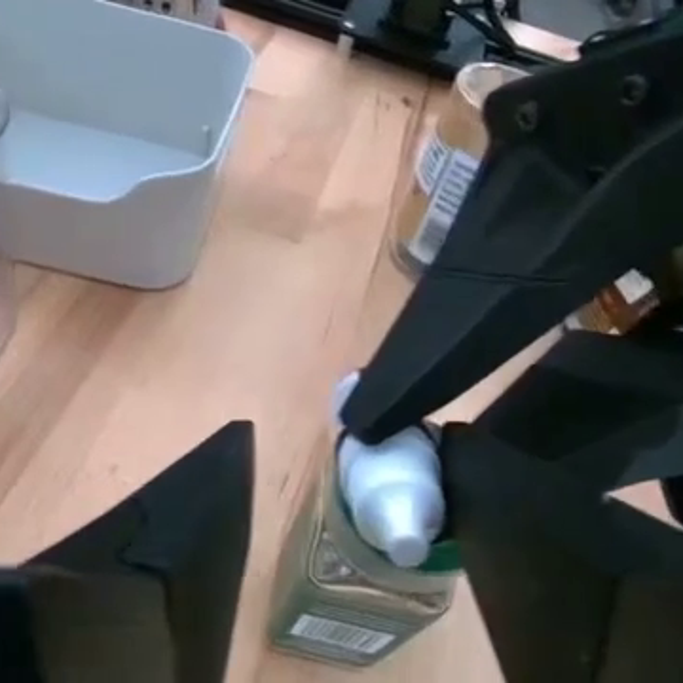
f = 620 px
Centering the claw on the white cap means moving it 0.2 inches to the right and 0.0 inches down.
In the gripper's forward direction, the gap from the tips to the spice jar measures 1.4 inches.
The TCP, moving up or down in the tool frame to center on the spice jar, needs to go 2.4 inches down.
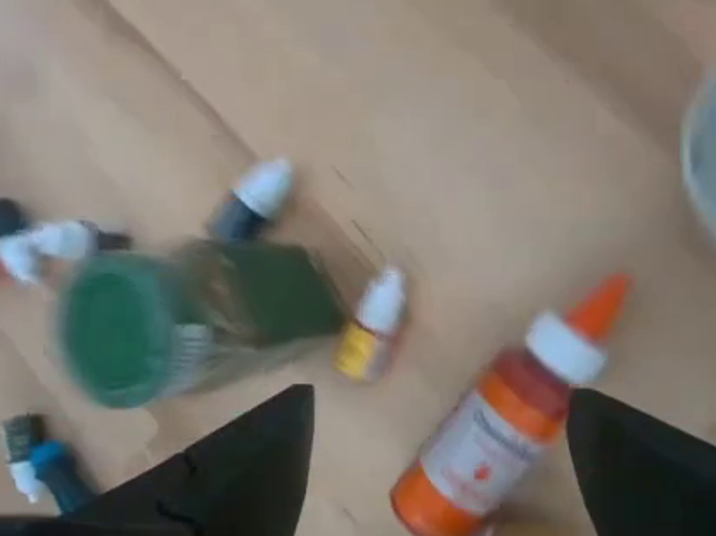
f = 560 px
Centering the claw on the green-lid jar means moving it 2.7 inches to the left and 0.0 inches up.
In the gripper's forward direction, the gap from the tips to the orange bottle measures 2.9 inches.
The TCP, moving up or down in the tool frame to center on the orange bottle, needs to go 2.0 inches down.
